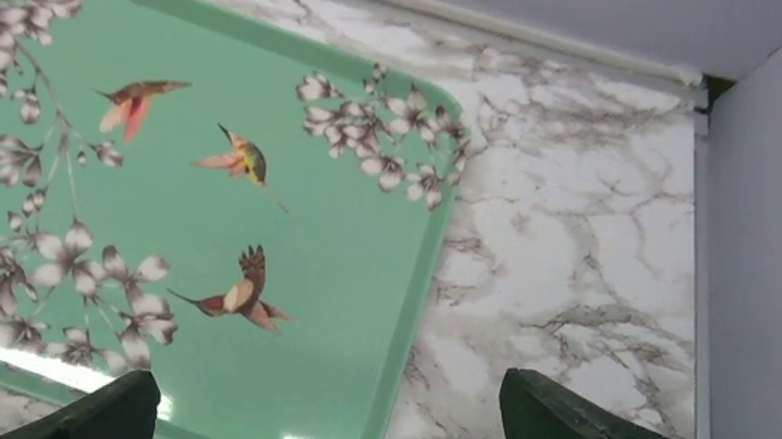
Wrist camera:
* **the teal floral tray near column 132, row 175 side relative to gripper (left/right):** left
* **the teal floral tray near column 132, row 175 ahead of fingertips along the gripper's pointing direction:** 10 in
